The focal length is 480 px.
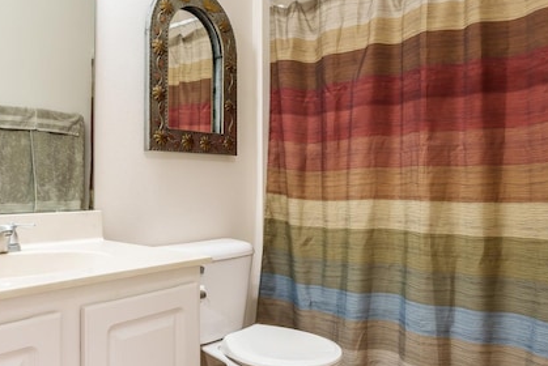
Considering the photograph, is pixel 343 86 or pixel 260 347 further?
pixel 343 86

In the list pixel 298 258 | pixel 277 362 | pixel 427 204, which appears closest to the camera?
pixel 277 362

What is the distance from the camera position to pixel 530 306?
159 centimetres

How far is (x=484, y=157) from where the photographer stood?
1664mm

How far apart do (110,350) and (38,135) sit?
0.79 metres

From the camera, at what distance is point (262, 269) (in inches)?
86.0

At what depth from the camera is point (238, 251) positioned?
185 centimetres

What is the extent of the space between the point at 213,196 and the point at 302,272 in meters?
0.51

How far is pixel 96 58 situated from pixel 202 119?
50cm

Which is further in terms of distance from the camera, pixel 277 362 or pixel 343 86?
pixel 343 86

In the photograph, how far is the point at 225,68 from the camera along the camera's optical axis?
79.4 inches

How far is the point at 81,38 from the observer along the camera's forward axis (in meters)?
1.60

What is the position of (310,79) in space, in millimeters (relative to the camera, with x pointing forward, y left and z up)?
(2106, -158, 453)

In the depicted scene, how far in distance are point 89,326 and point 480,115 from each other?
139 centimetres

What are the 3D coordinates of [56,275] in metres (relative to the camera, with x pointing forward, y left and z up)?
(1.04, 0.48, -0.20)

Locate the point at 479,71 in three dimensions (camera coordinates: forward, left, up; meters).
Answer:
(1.68, -0.70, 0.38)

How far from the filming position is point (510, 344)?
5.36 ft

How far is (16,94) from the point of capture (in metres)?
1.46

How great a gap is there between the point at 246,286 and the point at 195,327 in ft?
2.05

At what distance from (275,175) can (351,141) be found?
15.2 inches

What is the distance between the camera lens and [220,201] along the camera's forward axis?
2057mm

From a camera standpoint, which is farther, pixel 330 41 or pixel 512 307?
pixel 330 41

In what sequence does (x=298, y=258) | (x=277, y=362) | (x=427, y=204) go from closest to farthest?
(x=277, y=362) → (x=427, y=204) → (x=298, y=258)
